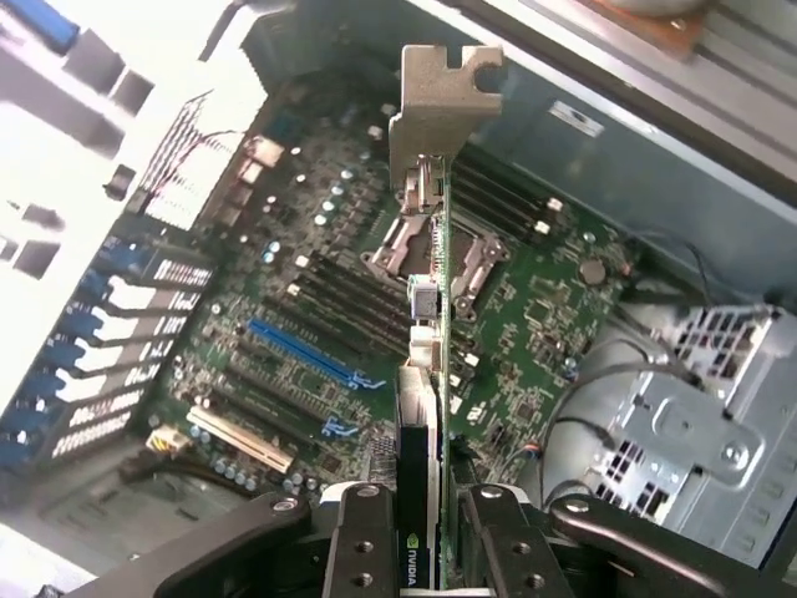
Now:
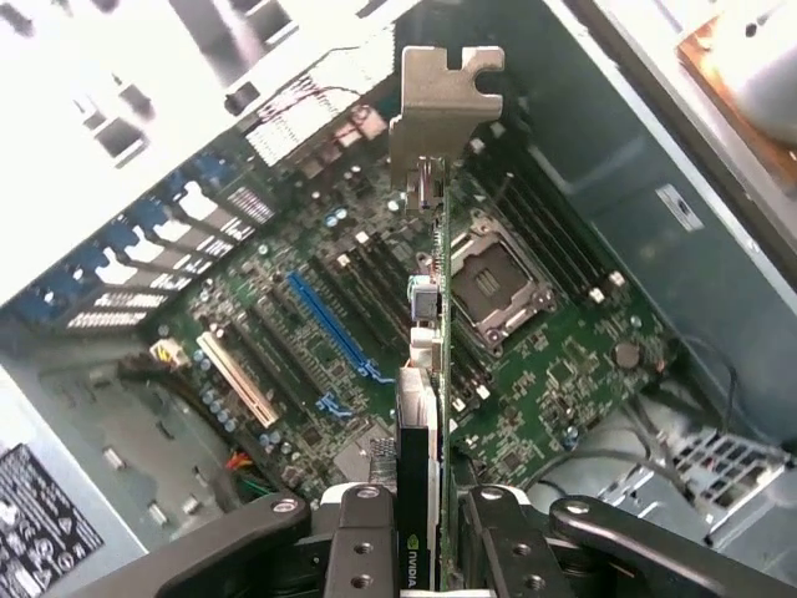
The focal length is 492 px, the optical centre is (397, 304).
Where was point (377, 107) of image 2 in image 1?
[267, 134]
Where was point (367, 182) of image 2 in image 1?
[288, 207]
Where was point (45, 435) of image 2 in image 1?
[65, 568]
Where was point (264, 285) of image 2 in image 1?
[231, 342]
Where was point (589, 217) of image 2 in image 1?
[507, 157]
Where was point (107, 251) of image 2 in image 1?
[59, 372]
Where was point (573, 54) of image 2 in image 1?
[416, 15]
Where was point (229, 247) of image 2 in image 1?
[184, 319]
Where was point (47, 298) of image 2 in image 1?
[21, 439]
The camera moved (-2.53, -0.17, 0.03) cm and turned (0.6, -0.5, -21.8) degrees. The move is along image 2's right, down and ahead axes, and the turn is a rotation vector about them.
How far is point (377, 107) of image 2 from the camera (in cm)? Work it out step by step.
Match in image 1: (267, 134)
Lens distortion: small
Corrected for the turn = (267, 134) rotated by (-0.6, 0.5, 21.8) degrees = (343, 105)
Shift in x = 343 − 377 = -34 px
Pixels from centre = 343 − 397 = -54 px
Depth = (focal length × move right − pixels from centre × move ahead) / shift = (492 × (-2.53) − (-54) × 0.03) / (-34) = (-1244.76 − (-1.62)) / (-34) = -1243.14 / (-34) = 36.6 cm
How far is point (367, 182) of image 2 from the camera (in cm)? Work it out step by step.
Match in image 1: (288, 207)
Lens distortion: small
Corrected for the turn = (288, 207) rotated by (-0.6, 0.5, 21.8) degrees = (335, 180)
Shift in x = 335 − 367 = -32 px
Pixels from centre = 335 − 397 = -62 px
Depth = (focal length × move right − pixels from centre × move ahead) / shift = (492 × (-2.53) − (-62) × 0.03) / (-32) = (-1244.76 − (-1.86)) / (-32) = -1242.9 / (-32) = 38.8 cm
